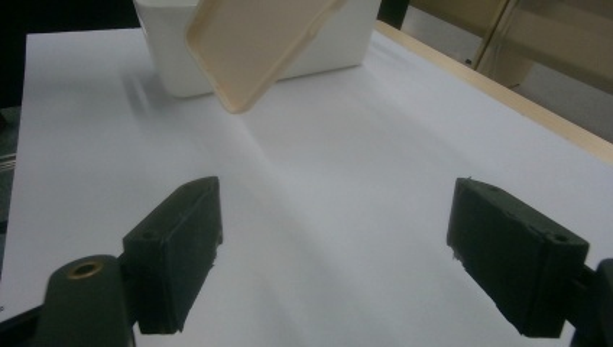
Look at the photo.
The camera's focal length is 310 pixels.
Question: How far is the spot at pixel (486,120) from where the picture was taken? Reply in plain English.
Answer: The estimated depth of the spot at pixel (486,120) from the camera is 349 mm.

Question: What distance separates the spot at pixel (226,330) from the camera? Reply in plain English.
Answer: The camera sees the spot at pixel (226,330) at a depth of 174 mm.

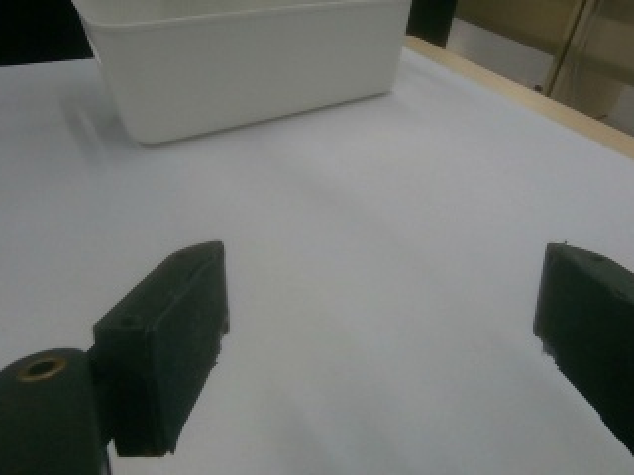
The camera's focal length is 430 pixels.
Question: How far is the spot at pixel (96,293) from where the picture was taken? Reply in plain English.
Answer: The estimated depth of the spot at pixel (96,293) from the camera is 238 mm.

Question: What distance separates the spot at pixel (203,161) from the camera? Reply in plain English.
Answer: The camera sees the spot at pixel (203,161) at a depth of 336 mm.

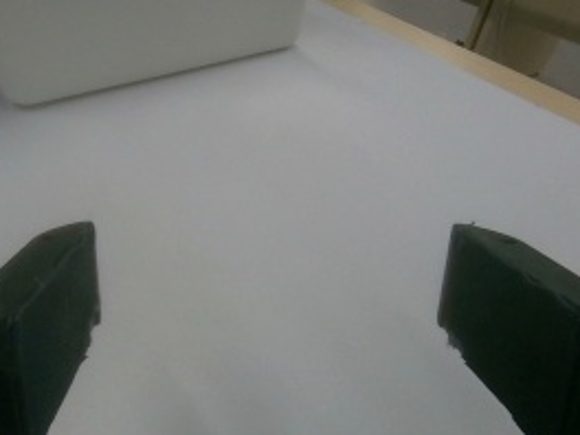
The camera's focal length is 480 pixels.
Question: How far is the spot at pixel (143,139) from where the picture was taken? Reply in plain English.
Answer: The estimated depth of the spot at pixel (143,139) from the camera is 309 mm.

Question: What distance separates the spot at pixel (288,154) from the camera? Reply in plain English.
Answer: The camera sees the spot at pixel (288,154) at a depth of 317 mm.

